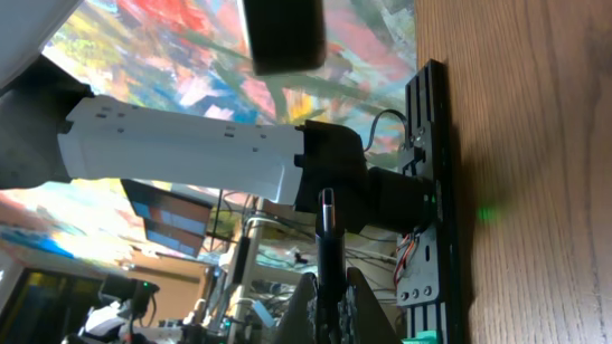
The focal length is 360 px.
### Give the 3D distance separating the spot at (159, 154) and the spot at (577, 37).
0.35 meters

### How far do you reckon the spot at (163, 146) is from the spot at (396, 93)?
0.89 meters

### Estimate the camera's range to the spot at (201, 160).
0.31 meters

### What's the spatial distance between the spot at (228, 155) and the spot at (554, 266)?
0.26 meters

